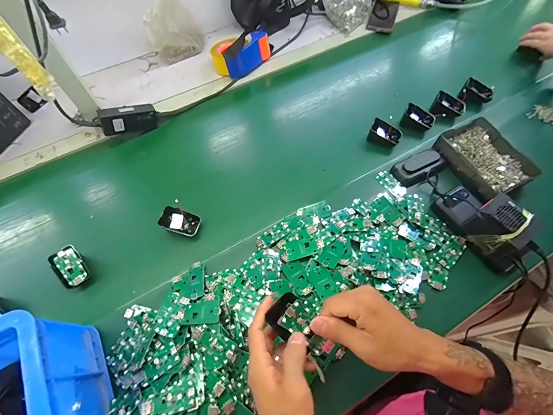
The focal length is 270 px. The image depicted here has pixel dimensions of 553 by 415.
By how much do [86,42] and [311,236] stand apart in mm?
922

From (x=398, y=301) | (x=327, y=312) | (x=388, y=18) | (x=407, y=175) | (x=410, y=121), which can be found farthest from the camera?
(x=388, y=18)

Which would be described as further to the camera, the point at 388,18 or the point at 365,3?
the point at 388,18

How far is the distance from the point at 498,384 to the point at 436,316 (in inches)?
5.50

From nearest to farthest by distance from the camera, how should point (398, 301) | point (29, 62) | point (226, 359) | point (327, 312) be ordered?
point (29, 62), point (327, 312), point (226, 359), point (398, 301)

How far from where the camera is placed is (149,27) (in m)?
0.704

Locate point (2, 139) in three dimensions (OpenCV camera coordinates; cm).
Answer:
(-63.8, -15.8, 63.9)

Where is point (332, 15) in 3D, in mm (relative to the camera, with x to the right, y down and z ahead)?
(174, -592, 847)

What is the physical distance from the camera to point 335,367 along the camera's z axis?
1.317ft

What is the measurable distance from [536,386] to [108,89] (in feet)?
3.273

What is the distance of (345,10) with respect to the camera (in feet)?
2.680

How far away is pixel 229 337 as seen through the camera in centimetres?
39.2

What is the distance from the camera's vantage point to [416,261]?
0.469 meters

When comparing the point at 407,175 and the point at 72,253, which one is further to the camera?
the point at 407,175

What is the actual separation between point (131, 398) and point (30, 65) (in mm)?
390

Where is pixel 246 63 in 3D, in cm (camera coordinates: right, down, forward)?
(-8.0, -38.5, 73.3)

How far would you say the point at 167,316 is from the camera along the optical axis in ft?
1.347

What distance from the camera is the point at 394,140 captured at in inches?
23.41

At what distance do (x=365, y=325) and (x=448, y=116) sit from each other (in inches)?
22.35

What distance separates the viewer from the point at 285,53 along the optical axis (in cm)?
81.6

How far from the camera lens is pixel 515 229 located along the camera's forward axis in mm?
418

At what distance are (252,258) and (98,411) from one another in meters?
0.288

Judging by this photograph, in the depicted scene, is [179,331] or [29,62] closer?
[29,62]
